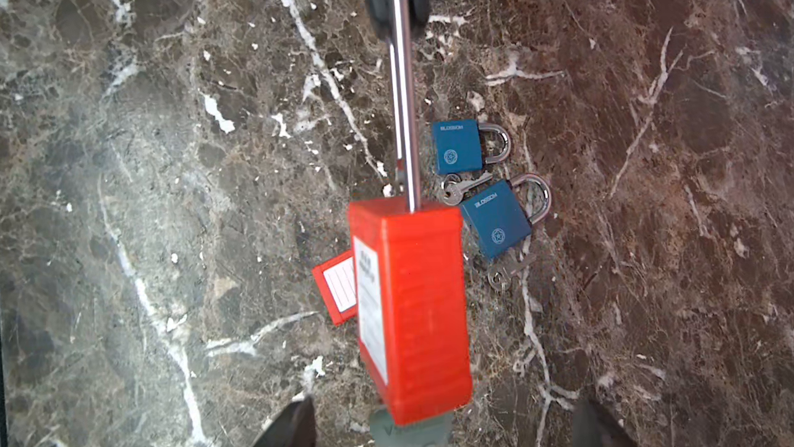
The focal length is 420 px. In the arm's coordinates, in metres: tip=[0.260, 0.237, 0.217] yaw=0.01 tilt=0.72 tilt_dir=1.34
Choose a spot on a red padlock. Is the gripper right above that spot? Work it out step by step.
Red padlock: pixel (409, 308)
Where the gripper would land: (432, 418)
Offset right in the picture ~ -0.007 m
Offset up in the picture ~ 0.023 m
Picture right, in the arm's axes = (cos(yaw), sin(yaw)) = (cos(0.01), sin(0.01)) = (1.000, 0.010)
Picture up, in the arm's axes = (-sin(yaw), cos(yaw)) = (-0.010, 1.000)
Move = offset right * picture right + offset up * picture up = -0.007 * (1.000, 0.010) + 0.023 * (-0.010, 1.000) = (-0.007, 0.023) m
Goal = tip + move = (0.260, 0.237) + (-0.007, 0.023) = (0.253, 0.260) m
Length of the move = sqrt((-0.007)**2 + 0.023**2) = 0.024 m
Lined up (within 0.02 m)? 0.024 >= 0.02, so no
